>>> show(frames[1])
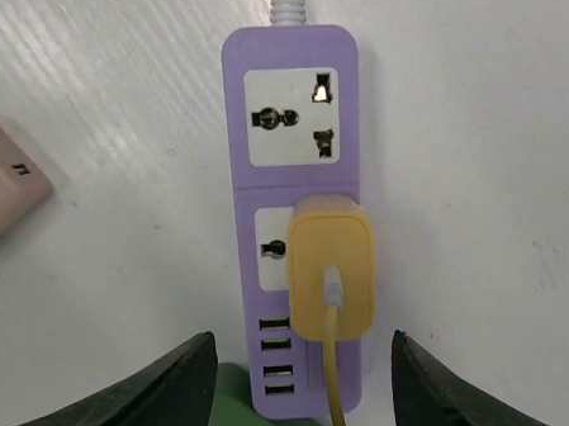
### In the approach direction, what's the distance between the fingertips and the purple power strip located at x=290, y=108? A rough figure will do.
8 cm.

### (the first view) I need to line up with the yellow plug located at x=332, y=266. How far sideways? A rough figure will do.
1 cm right.

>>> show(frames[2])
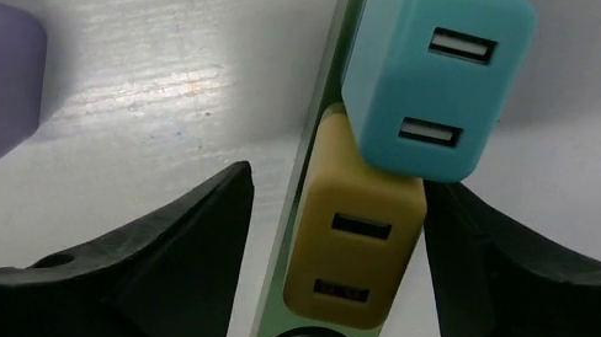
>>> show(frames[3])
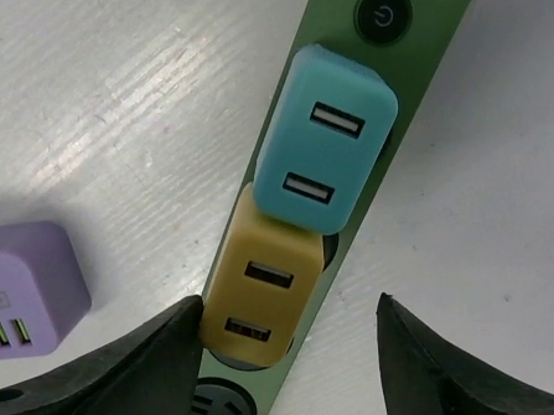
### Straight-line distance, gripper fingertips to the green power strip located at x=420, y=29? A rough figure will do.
9 cm.

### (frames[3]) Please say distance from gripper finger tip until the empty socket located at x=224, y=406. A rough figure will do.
9 cm.

